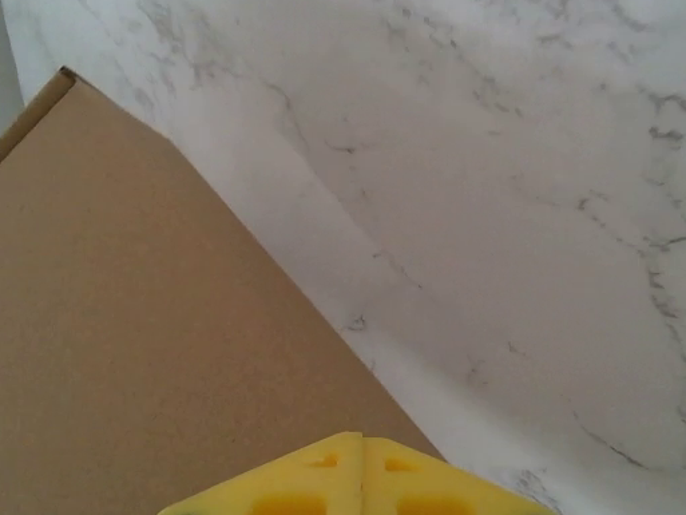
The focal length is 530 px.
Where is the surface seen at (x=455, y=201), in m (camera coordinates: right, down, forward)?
(0.034, -0.017, 0.159)

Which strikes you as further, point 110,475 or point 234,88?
point 234,88

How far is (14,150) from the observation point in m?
0.187

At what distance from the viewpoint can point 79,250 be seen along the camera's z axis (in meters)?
0.167

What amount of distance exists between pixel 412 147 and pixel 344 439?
4.10 inches

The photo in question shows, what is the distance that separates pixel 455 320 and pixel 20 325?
0.441ft

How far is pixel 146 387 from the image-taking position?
14.9cm

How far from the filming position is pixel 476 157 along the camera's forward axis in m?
0.149

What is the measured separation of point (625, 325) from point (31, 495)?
161 millimetres

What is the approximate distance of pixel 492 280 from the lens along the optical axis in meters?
0.157

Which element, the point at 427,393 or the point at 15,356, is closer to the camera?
the point at 15,356

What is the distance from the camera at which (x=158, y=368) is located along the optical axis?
15.1 centimetres

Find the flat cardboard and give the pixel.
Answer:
(106, 336)

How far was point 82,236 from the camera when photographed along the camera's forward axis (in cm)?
16.9

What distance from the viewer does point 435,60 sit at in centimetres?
15.0

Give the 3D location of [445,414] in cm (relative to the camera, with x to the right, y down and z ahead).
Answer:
(3.8, 5.7, 19.1)

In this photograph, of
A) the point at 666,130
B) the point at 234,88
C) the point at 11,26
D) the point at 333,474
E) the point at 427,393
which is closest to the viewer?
the point at 333,474

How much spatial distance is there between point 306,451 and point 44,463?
0.327 ft
